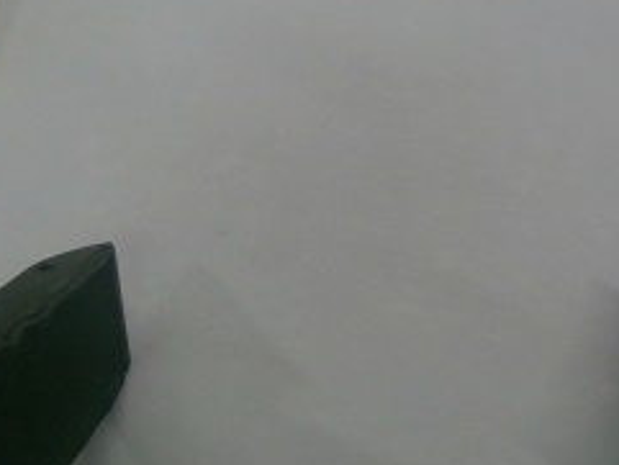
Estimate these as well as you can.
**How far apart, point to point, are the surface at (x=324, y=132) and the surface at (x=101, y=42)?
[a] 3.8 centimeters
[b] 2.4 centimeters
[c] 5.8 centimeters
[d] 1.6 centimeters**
c

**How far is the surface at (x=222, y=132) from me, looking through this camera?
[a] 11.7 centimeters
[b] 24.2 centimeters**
a

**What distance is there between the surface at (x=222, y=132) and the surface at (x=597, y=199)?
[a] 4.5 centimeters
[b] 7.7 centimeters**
b

